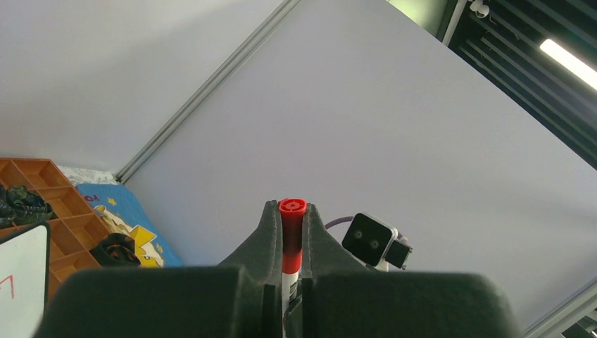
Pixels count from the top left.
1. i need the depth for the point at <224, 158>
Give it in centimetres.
91.3 centimetres
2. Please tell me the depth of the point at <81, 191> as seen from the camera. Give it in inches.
28.8 inches
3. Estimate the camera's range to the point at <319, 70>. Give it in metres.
0.866 metres
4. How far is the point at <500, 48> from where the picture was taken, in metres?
2.347 metres
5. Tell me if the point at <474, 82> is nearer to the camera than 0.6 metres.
no
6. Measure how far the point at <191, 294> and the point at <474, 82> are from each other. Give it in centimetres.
87.8 centimetres
